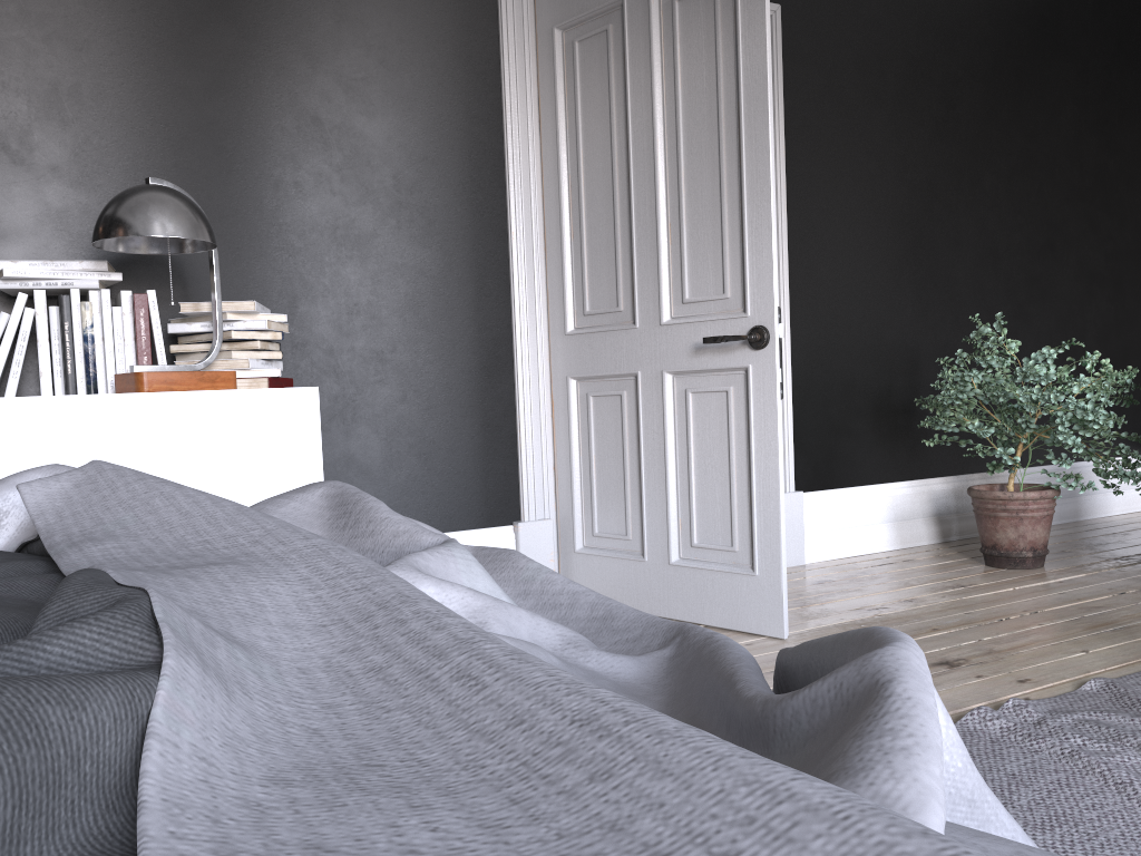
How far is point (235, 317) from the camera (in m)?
3.120
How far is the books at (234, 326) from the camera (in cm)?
311.7
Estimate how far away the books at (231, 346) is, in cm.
311.6
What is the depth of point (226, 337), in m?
3.097
